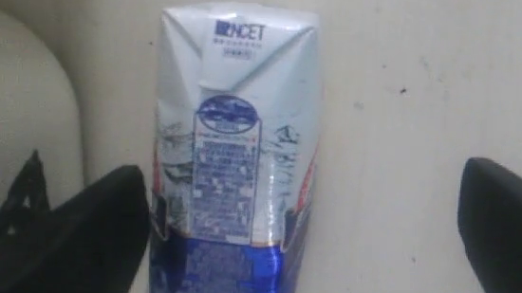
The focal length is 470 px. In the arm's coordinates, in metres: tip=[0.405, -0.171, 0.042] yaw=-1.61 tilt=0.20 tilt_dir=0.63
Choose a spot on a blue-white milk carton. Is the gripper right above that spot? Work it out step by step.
Blue-white milk carton: at (235, 188)
Where the gripper would land: (326, 157)
Gap right in the picture ≈ -0.021 m
Gap up in the picture ≈ 0.008 m, ignoring height (the point only appears below the landing spot because of the viewpoint)
Picture right, in the arm's axes = (cos(yaw), sin(yaw)) = (cos(-1.61), sin(-1.61)) = (-0.039, -0.999)
Picture up, in the arm's axes = (-sin(yaw), cos(yaw)) = (0.999, -0.039)
Move = gap right × picture right + gap up × picture up = -0.021 × (-0.039, -0.999) + 0.008 × (0.999, -0.039) = (0.009, 0.021) m
New position = tip + move = (0.405, -0.171) + (0.009, 0.021) = (0.414, -0.150) m
Length of the move = √(0.009² + 0.021²) = 0.023 m
Lined up (within 0.02 m)? 0.023 ≥ 0.02, so no
